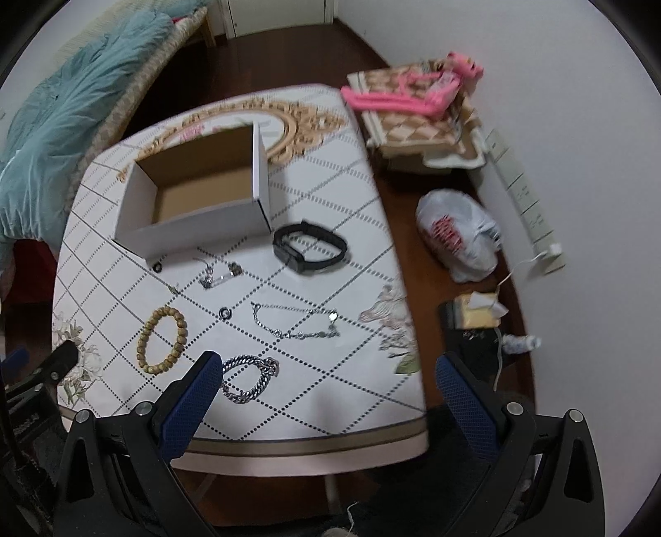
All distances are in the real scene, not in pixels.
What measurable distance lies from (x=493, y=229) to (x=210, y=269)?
2.207 feet

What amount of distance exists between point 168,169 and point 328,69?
132.5cm

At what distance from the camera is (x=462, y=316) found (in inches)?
24.60

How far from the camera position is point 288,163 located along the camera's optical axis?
309mm

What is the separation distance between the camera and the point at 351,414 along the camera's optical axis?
0.747 ft

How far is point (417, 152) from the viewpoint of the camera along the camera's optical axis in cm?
61.4

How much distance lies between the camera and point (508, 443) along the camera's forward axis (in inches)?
1.83

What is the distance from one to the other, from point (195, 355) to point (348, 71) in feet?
4.982

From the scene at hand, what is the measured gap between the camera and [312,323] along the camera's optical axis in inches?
9.95

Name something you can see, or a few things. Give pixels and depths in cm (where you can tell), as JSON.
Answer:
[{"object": "table", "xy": [314, 417], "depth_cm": 22.6}, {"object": "chunky silver chain", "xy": [250, 378]}]

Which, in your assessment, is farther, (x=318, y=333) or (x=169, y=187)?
(x=169, y=187)

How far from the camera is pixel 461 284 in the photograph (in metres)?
0.719

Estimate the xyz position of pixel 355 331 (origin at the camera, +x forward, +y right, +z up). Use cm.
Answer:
(25.1, 2.6, -5.0)

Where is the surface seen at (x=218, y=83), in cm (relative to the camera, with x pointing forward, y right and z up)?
(104.0, -63.6, 114.7)

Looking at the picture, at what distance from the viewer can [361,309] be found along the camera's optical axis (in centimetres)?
25.7

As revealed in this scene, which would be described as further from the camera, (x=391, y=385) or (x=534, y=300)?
(x=534, y=300)

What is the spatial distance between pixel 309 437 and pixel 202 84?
1740mm

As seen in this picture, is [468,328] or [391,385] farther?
[468,328]
